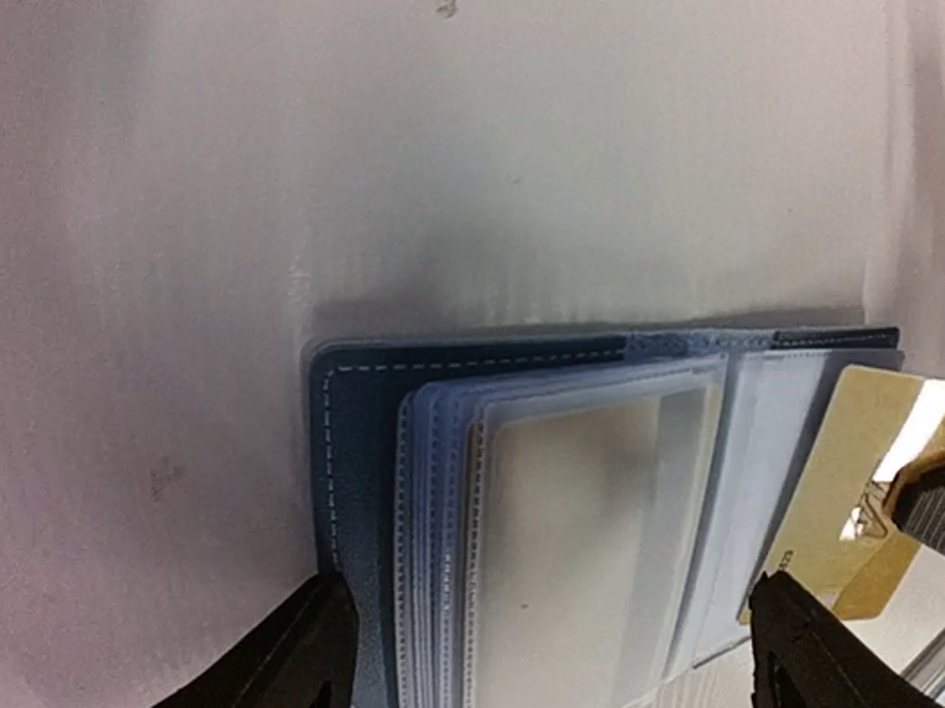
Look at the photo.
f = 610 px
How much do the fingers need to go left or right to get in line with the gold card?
85 mm to the right
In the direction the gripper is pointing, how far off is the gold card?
Roughly 47 mm
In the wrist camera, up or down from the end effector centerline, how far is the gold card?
3 mm up
